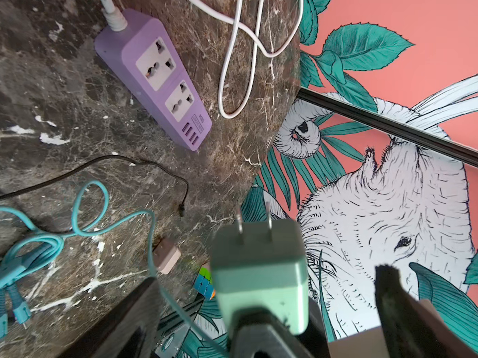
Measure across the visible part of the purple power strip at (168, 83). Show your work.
Actual size ≈ 15.0 cm
Edges: (122, 30), (208, 129)
Size in the image = √((208 - 122)² + (129 - 30)²) = 131 px
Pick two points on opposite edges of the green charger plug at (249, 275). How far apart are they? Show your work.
Actual size ≈ 3.9 cm
Edges: (212, 278), (307, 271)
Size in the image = √((307 - 212)² + (278 - 271)²) = 95 px
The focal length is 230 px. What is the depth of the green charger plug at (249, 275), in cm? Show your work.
Distance from the camera = focal length × actual size / size in the image = 230 × 3.9 / 95 = 9.4 cm
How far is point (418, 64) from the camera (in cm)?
56.7
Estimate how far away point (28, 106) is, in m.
0.163
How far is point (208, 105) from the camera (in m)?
0.357
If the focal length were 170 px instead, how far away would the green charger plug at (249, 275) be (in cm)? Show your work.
Distance from the camera = focal length × actual size / size in the image = 170 × 3.9 / 95 = 7.0 cm
